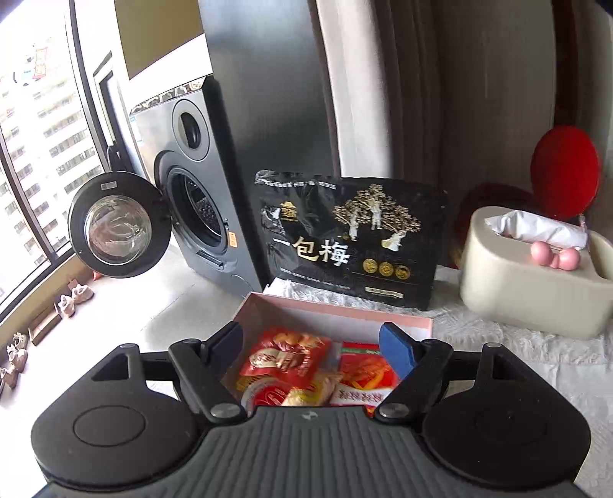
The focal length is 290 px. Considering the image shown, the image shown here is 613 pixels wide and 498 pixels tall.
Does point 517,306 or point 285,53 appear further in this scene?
point 285,53

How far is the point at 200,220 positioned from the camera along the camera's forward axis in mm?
1122

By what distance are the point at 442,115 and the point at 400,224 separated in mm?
437

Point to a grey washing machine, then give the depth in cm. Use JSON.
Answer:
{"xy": [191, 202], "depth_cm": 109.9}

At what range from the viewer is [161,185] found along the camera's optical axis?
3.313 feet

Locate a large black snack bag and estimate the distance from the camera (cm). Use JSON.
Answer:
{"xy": [353, 238], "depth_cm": 33.6}

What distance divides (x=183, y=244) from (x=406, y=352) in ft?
4.097

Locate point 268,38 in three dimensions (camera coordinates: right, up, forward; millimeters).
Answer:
(-74, 392, 390)

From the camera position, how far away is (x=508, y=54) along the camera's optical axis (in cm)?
37.4

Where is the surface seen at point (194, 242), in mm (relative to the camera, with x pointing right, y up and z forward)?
(-484, 71, 1123)

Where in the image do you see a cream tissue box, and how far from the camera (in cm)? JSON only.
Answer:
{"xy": [536, 283], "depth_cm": 22.9}

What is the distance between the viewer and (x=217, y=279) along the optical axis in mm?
1159

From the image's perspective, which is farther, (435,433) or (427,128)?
(427,128)

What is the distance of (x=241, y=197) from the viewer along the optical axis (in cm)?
75.3

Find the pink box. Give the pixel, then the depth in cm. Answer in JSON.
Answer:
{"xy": [337, 310], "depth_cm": 27.6}

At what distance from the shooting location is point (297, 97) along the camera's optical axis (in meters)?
0.443

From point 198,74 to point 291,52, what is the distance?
340mm

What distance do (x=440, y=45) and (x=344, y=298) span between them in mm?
578

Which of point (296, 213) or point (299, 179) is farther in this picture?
point (296, 213)

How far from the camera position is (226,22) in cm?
41.2

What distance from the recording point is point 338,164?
43.1 cm
